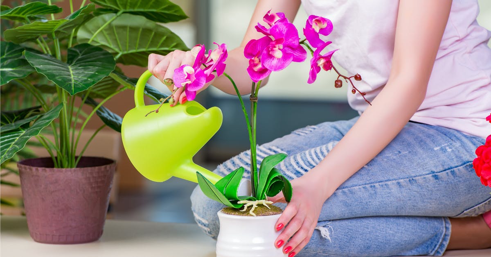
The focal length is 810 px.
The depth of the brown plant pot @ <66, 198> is 1.92 meters.
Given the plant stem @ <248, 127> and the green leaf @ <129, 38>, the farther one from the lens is the green leaf.
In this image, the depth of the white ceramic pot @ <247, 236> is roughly 1.46 meters.
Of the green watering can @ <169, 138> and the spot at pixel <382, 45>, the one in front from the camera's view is the green watering can @ <169, 138>.
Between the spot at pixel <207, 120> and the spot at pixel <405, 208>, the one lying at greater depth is the spot at pixel <405, 208>.
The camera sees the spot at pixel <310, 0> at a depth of 2.06 meters.
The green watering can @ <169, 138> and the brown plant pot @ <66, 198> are 0.49 meters apart.
